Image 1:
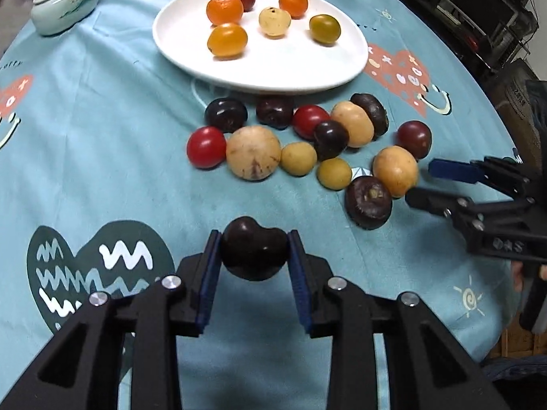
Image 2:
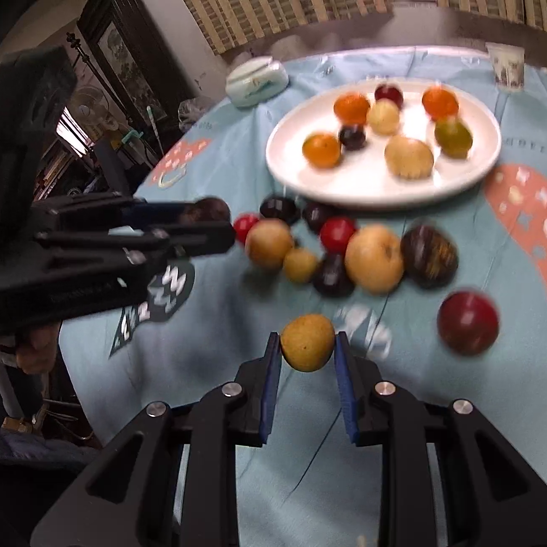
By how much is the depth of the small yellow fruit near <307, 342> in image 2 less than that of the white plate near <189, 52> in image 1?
13.3 cm

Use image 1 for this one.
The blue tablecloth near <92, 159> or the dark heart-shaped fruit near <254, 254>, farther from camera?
the blue tablecloth

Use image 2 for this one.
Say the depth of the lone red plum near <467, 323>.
11.9 cm

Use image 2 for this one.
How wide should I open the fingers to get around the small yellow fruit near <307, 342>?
2.4 cm

